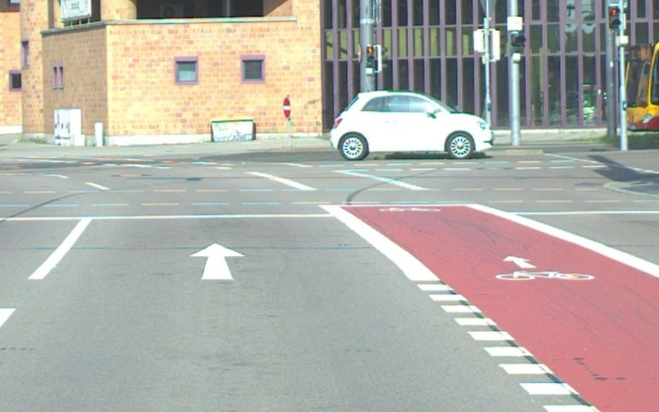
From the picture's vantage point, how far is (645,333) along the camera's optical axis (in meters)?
17.0

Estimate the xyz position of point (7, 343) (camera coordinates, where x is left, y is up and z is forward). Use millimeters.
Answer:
(1980, -839, 16091)

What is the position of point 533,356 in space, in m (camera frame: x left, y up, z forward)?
(-1.21, -0.89, 15.56)

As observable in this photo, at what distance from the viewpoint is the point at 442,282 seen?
21317mm

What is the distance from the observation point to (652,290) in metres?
20.4

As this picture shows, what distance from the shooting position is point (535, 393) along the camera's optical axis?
13.7 metres

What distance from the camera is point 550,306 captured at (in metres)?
18.9

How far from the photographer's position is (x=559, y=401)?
13.4 metres

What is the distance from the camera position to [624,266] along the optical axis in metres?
23.1

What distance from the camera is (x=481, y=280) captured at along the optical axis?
21550 mm

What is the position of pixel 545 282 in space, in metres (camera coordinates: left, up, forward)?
(-1.75, -0.61, 21.28)

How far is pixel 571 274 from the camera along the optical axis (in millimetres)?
22077
